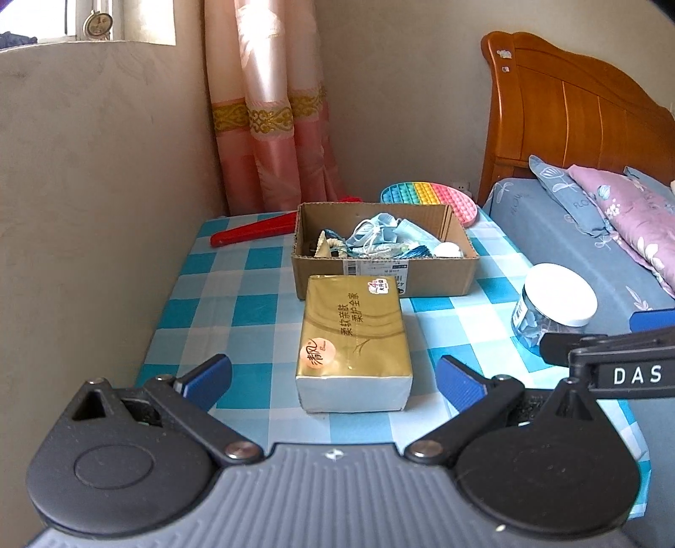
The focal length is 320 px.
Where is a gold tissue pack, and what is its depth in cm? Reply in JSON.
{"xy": [355, 337], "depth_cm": 26.5}
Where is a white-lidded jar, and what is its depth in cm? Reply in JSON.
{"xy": [553, 304], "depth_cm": 27.1}
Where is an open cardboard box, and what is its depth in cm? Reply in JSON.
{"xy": [422, 276], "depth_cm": 36.5}
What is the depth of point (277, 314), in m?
0.38
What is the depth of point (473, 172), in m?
1.21
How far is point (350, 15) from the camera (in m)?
0.80
